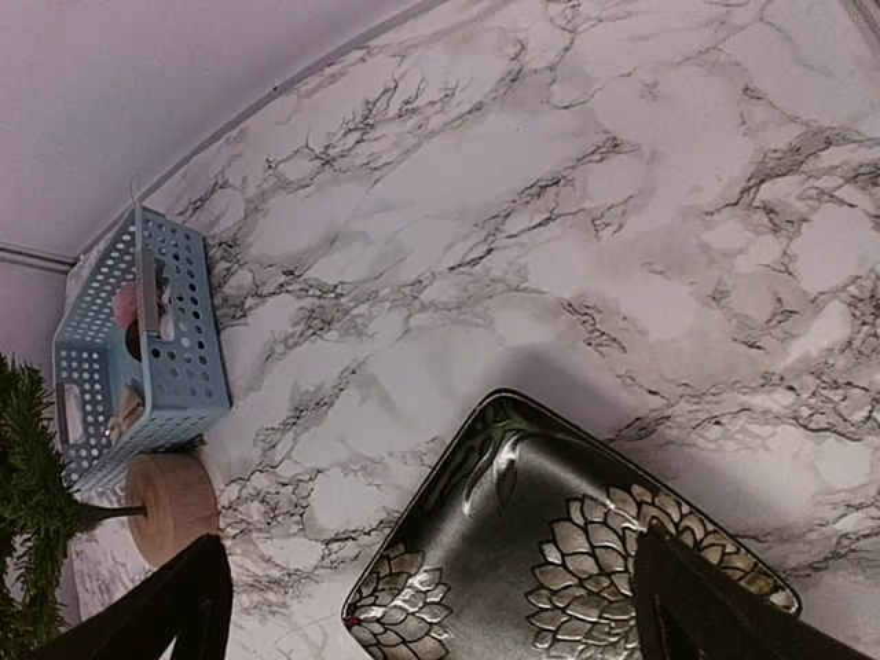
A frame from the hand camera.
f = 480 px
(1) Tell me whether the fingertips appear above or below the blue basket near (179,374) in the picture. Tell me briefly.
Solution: In the picture, the fingertips are below the blue basket near (179,374).
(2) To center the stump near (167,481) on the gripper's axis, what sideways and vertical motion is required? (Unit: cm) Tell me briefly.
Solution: You'd move 22.3 cm to the left and 18.4 cm down.
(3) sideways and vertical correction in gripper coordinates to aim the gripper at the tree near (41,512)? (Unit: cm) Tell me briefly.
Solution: Go 28.3 cm to the left and 14.2 cm down.
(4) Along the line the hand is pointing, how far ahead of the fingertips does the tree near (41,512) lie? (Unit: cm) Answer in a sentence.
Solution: Counting only the direction the gripper points, the tree near (41,512) is ahead of the jaw tips by 10.4 cm.
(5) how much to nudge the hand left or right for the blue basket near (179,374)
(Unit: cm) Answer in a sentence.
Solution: Lining my fingers up with the blue basket near (179,374) takes a sideways move of 19.5 cm to the left.
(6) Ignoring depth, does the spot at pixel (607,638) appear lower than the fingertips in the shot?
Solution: Yes.
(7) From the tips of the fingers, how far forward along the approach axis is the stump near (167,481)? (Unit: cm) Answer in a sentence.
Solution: Along the gripper's pointing direction, the stump near (167,481) lies ahead of the fingertips by 19.6 cm.
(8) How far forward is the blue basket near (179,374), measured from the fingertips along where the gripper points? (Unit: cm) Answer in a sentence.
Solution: For the fingertips to be even with the blue basket near (179,374), the arm must advance 22.6 cm.
